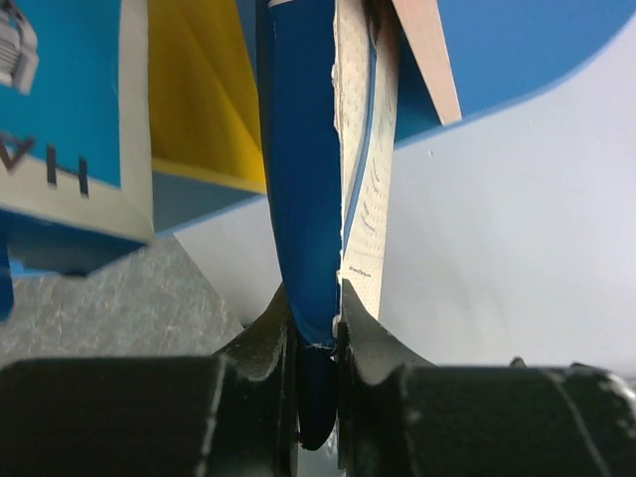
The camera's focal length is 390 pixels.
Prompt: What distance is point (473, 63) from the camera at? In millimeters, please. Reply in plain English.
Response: Depth: 230 mm.

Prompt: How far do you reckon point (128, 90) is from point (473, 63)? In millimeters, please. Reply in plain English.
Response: It comes to 194 mm.

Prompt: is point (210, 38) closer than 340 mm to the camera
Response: Yep.

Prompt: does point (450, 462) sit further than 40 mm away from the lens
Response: Nope.

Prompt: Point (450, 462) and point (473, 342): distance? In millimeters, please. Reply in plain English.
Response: They're about 678 mm apart.

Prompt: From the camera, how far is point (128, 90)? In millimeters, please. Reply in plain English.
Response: It's 123 mm away.

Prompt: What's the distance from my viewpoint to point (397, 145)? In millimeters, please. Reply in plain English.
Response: Roughly 253 mm from the viewpoint.

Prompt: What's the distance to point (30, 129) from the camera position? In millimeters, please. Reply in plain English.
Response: 91 mm, roughly.

